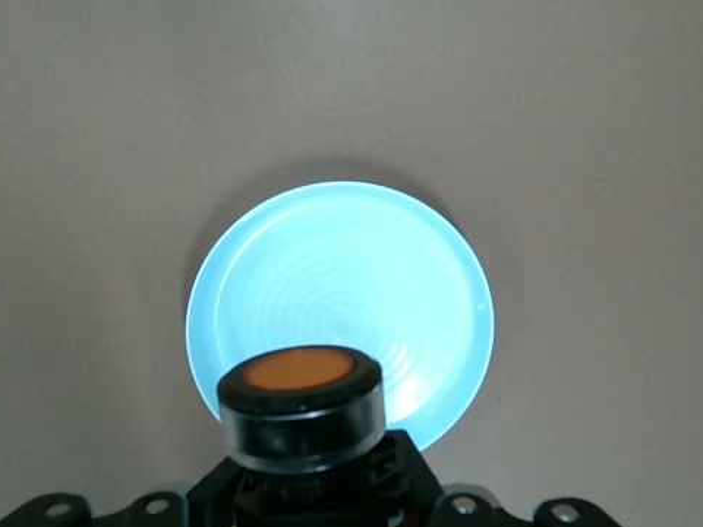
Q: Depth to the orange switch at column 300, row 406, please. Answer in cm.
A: 11.0 cm
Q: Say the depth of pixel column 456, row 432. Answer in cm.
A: 38.6 cm
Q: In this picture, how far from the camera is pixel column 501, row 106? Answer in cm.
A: 33.9 cm
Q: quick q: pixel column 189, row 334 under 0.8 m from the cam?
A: yep
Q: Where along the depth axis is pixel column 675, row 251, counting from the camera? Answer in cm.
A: 36.8 cm
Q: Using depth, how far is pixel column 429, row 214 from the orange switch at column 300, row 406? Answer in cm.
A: 23.9 cm
